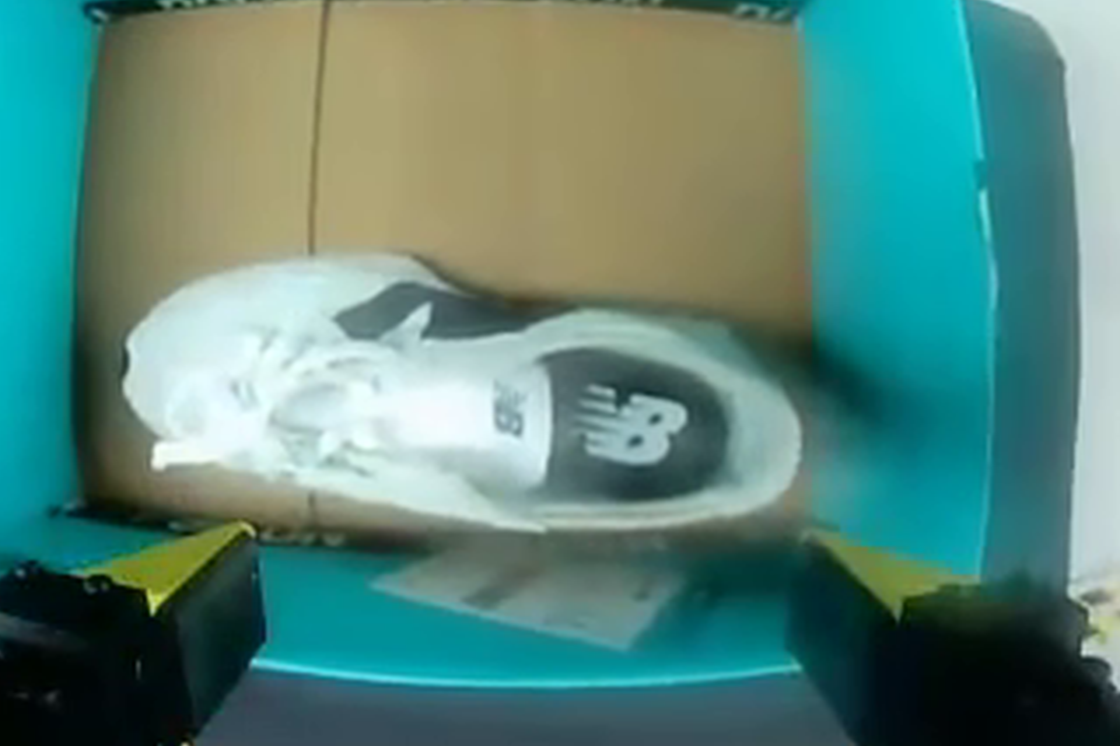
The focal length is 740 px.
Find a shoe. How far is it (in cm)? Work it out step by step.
Position in the image: (344, 373)
Edge pixels: (443, 517), (482, 297)
Span in pixels = √((482 - 443)² + (517 - 297)²) = 223 px
Real span ≈ 8.6 cm
Distance from the camera = focal length × real span / span in pixels = 740 × 8.6 / 223 = 28.5 cm
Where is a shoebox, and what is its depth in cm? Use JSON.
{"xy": [572, 57], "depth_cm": 36.0}
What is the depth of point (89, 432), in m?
0.340
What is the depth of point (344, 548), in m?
0.321
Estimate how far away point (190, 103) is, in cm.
35.4
